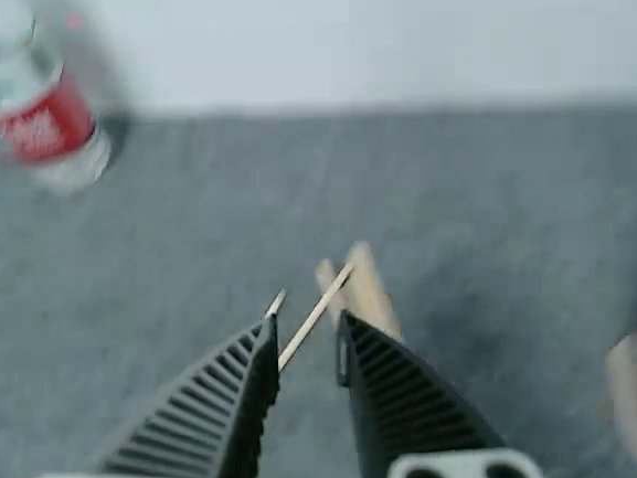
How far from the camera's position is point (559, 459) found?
0.940 feet

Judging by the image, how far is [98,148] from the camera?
445mm

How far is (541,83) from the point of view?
0.433 metres

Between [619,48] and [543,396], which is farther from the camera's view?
[619,48]

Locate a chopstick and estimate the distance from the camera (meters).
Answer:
[321,305], 0.349 meters

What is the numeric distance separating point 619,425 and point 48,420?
35.7 cm

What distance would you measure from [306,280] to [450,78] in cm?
22.2

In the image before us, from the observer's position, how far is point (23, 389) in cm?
35.2

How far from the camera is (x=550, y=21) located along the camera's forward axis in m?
0.387

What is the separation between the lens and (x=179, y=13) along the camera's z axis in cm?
40.1

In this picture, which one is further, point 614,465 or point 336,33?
point 336,33

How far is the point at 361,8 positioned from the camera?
385 mm

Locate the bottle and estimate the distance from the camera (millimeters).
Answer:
[39,118], 388 millimeters

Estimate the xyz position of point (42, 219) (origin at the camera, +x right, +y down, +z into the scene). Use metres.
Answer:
(-0.239, -0.017, 0.436)

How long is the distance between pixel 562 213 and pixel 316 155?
0.646 feet

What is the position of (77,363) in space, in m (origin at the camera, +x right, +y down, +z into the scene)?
(-0.169, 0.088, 0.355)

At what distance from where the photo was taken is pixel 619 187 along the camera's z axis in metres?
0.374

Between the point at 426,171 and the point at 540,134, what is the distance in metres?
0.100
